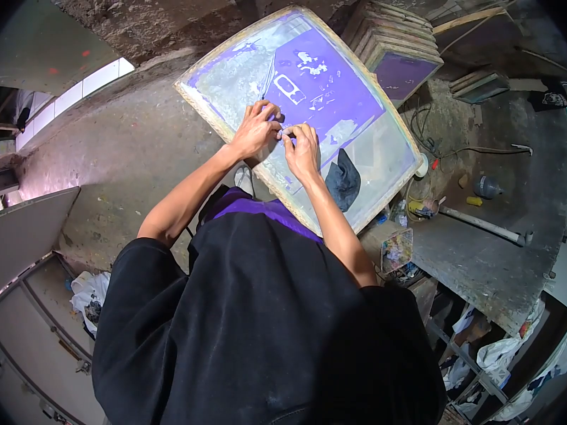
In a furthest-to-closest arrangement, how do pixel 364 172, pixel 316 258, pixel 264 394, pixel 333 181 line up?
pixel 364 172 → pixel 333 181 → pixel 316 258 → pixel 264 394

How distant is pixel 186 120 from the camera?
111.8cm

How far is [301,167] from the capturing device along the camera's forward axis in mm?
463

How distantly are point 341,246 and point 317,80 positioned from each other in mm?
422

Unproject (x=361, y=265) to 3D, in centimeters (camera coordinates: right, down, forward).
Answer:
(15.1, 10.2, 39.4)

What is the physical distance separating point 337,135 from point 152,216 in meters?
0.476

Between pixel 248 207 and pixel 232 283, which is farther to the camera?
pixel 248 207

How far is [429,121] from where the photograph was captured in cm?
152.5

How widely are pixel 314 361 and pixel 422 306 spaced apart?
2.445 meters

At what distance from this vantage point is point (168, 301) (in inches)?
7.79

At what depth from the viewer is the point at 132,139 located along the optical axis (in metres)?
1.089

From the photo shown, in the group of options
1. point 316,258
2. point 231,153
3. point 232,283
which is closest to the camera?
point 232,283

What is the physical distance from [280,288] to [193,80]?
507 mm

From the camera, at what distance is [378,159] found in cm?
65.1

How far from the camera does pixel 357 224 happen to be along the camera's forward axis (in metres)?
0.622

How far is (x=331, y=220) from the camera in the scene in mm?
439

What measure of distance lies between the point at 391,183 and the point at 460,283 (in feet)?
2.894

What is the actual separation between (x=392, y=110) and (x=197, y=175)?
574mm

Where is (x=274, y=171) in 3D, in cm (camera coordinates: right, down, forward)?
(-2.2, -10.0, 53.3)

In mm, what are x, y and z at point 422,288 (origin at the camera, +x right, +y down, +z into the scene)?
(1381, 738, 1744)

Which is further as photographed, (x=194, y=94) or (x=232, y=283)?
(x=194, y=94)

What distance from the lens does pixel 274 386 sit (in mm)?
133

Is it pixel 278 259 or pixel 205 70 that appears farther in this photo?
pixel 205 70
